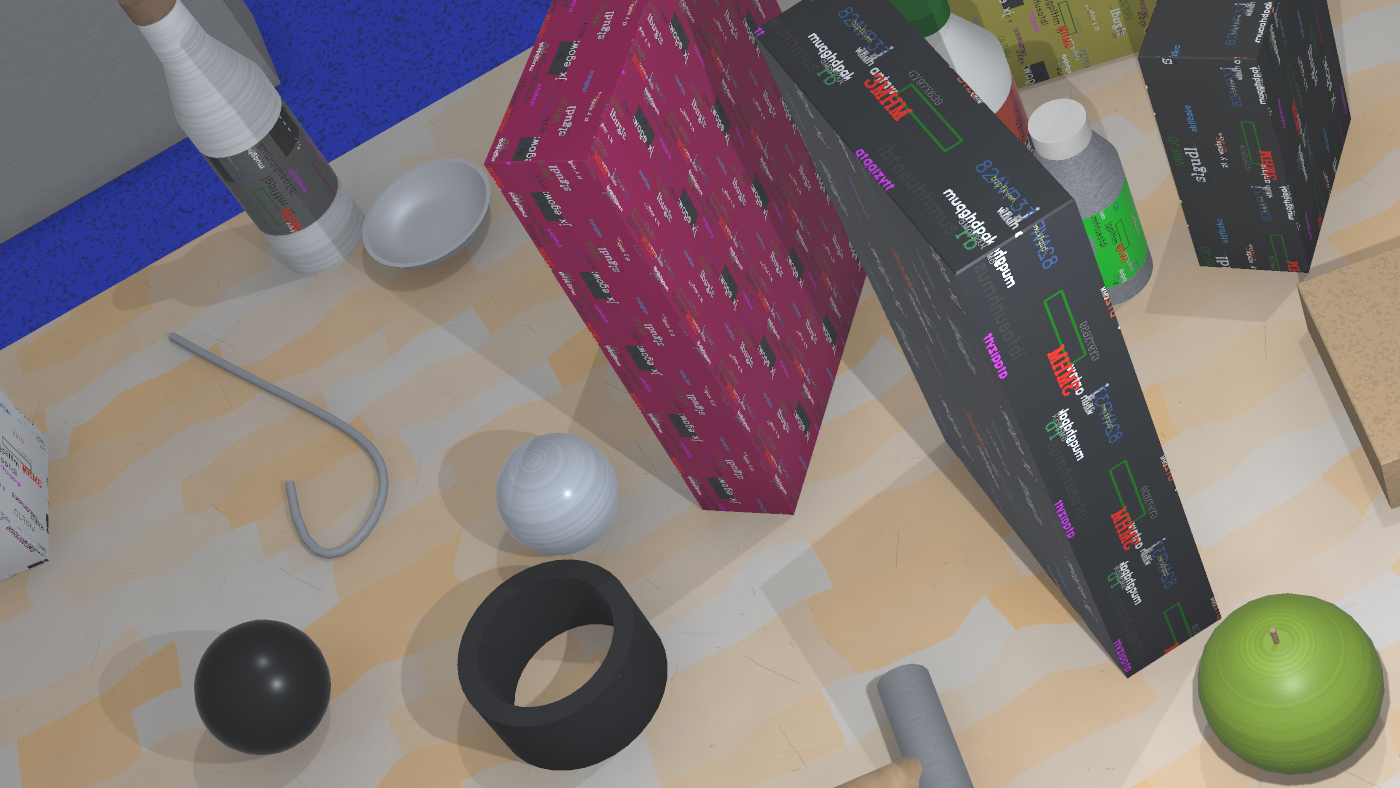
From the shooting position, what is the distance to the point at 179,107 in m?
1.38

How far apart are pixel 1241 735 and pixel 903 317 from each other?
24.6 cm

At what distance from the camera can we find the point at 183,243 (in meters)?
2.52

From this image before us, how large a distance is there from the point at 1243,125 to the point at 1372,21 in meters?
0.21

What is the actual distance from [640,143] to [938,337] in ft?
0.55

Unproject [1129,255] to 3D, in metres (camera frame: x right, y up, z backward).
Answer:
(0.227, 0.073, -1.221)

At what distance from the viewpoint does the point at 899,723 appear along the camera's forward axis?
1109 millimetres

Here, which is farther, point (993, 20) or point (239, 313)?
point (239, 313)

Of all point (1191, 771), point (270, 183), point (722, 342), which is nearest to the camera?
point (1191, 771)

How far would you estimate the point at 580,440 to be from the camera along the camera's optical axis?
125.0cm

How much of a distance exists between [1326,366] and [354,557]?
55.1cm

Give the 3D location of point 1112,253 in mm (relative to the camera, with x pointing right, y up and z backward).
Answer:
(216, 74, -1213)

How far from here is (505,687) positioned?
4.003ft

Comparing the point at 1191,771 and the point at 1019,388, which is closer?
the point at 1019,388

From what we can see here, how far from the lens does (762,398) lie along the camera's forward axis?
119.5 centimetres

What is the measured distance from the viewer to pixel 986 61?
1203 mm

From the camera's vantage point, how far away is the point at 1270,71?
1.11 meters
